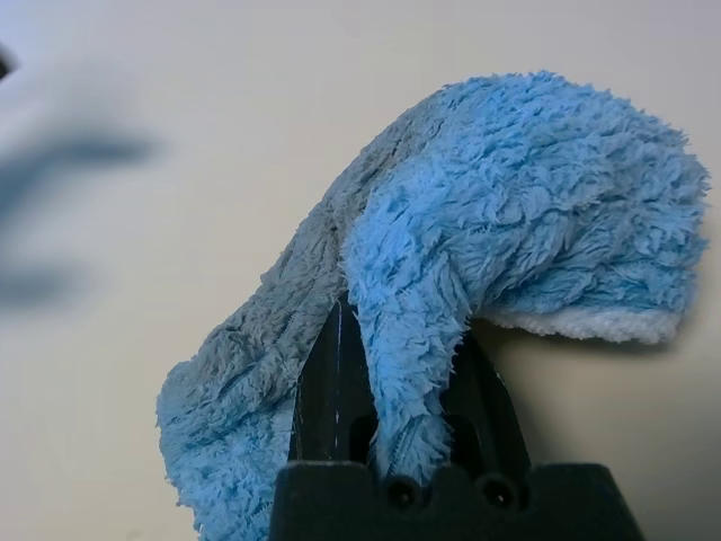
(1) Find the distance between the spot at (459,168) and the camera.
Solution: 3.7 inches
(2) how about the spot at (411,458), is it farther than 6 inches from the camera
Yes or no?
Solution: No
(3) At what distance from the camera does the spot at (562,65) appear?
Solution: 6.7 inches
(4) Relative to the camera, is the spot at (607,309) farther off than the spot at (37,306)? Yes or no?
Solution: No
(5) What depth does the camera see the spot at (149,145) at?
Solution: 9.4 inches
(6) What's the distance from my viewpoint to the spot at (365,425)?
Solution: 3.1 inches
